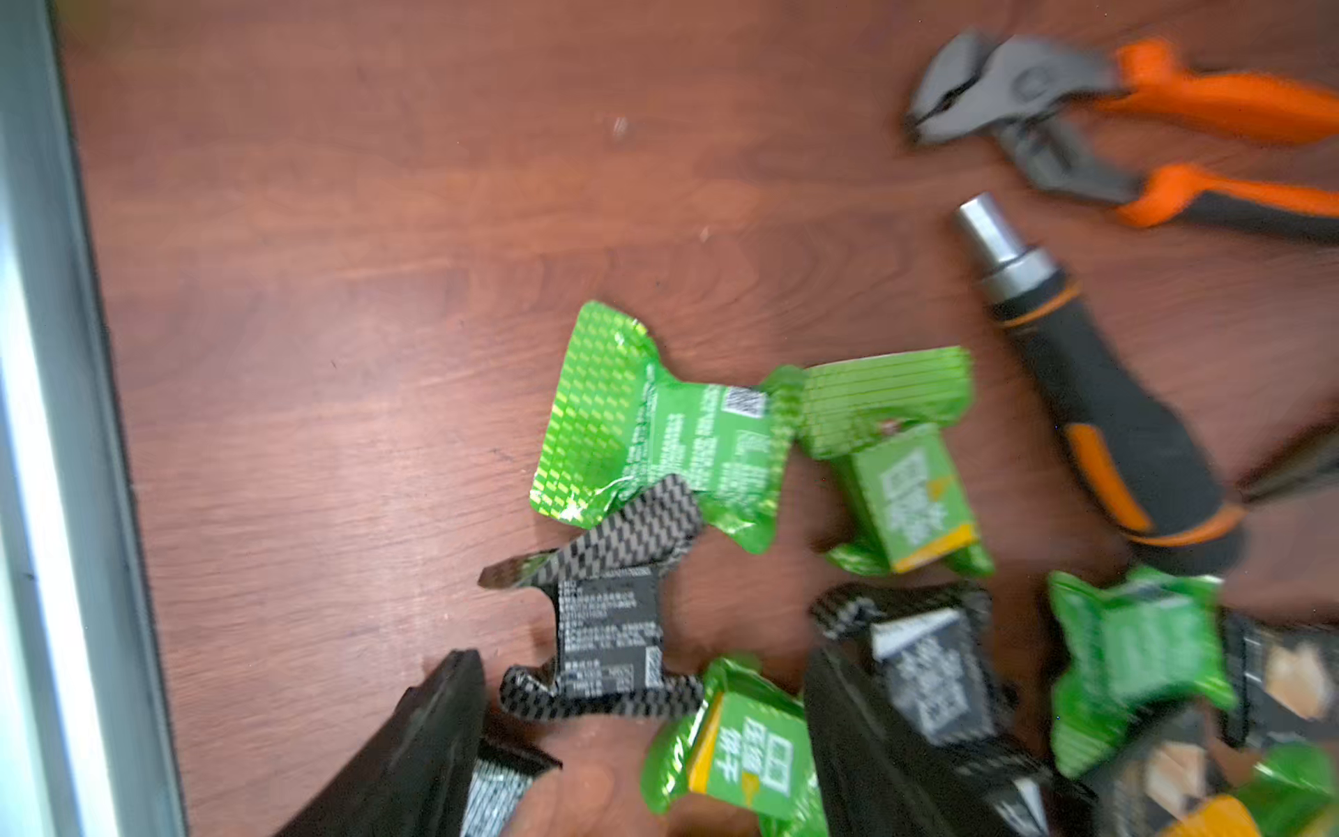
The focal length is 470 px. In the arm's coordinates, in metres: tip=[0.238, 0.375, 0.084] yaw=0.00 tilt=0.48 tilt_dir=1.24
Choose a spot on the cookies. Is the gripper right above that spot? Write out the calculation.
Cookies: pixel (653, 434)
Spot straight below the gripper: (626, 584)
Error right in the image ≈ 0.009 m
Error up in the image ≈ 0.044 m
Image right, in the arm's axes = (cos(yaw), sin(yaw)) = (cos(0.00), sin(0.00)) = (1.000, 0.000)
Image up, in the arm's axes = (-sin(yaw), cos(yaw)) = (0.000, 1.000)
Move = error right × image right + error up × image up = 0.009 × (1.000, 0.000) + 0.044 × (0.000, 1.000) = (0.009, 0.044) m
Target = tip + move = (0.238, 0.375) + (0.009, 0.044) = (0.247, 0.419) m
Length of the move = √(0.009² + 0.044²) = 0.045 m
Lined up (within 0.02 m)? 0.045 ≥ 0.02, so no
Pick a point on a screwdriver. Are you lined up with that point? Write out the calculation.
Screwdriver: pixel (1107, 406)
Spot straight below the gripper: (626, 584)
Error right in the image ≈ 0.163 m
Error up in the image ≈ 0.054 m
Image right, in the arm's axes = (cos(yaw), sin(yaw)) = (cos(0.00), sin(0.00)) = (1.000, 0.000)
Image up, in the arm's axes = (-sin(yaw), cos(yaw)) = (0.000, 1.000)
Move = error right × image right + error up × image up = 0.163 × (1.000, 0.000) + 0.054 × (0.000, 1.000) = (0.163, 0.054) m
Target = tip + move = (0.238, 0.375) + (0.163, 0.054) = (0.401, 0.429) m
Length of the move = √(0.163² + 0.054²) = 0.172 m
Lined up (within 0.02 m)? 0.172 ≥ 0.02, so no
